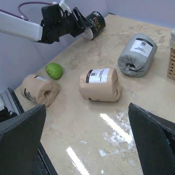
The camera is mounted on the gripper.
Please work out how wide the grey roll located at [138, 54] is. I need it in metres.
0.104
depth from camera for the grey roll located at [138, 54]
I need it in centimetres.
45.3
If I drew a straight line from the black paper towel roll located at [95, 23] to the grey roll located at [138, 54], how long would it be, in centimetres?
35.2
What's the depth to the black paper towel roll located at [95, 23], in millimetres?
705
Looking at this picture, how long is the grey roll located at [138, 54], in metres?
0.151
